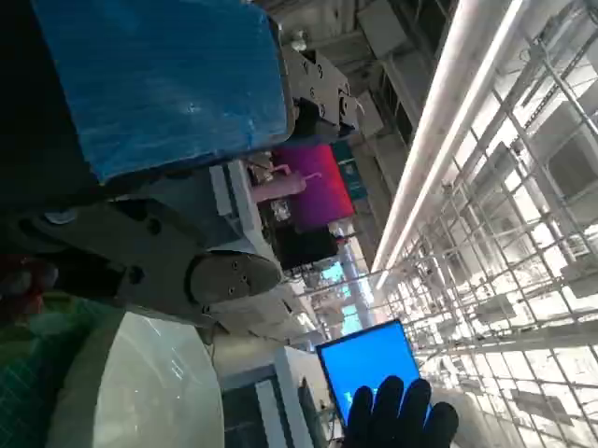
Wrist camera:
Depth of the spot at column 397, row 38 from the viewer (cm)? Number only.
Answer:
395.5
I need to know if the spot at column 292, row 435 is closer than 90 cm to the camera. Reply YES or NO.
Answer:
NO
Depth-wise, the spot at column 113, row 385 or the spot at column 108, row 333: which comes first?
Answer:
spot at column 108, row 333
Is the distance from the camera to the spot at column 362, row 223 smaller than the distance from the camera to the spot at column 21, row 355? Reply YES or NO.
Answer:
NO
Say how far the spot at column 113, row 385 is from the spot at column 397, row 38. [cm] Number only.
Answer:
441.2
